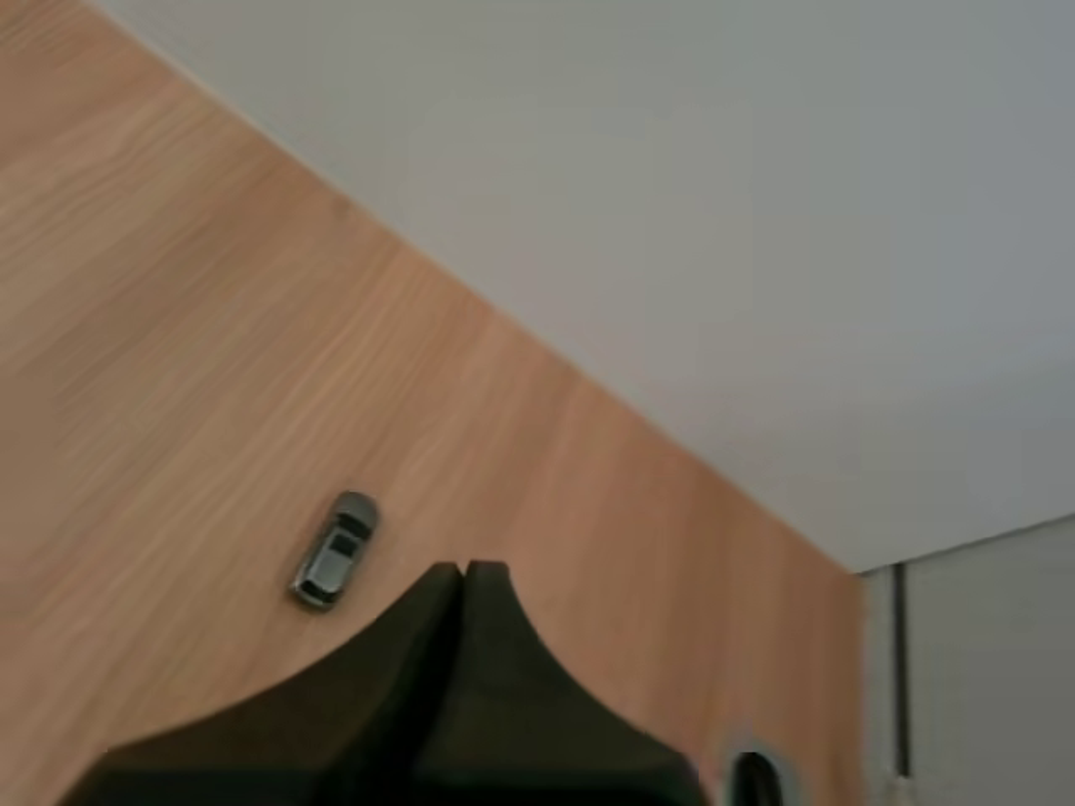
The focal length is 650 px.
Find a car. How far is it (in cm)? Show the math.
Location: (341, 541)
Edges: (308, 605), (364, 496)
Apparent span = √((364 − 308)² + (605 − 496)²) = 123 px
True span ≈ 6.5 cm
Depth = focal length × true span ÷ apparent span = 650 × 6.5 ÷ 123 = 34.3 cm
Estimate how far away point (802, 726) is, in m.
0.49
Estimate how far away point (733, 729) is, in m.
0.45
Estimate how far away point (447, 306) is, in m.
0.47
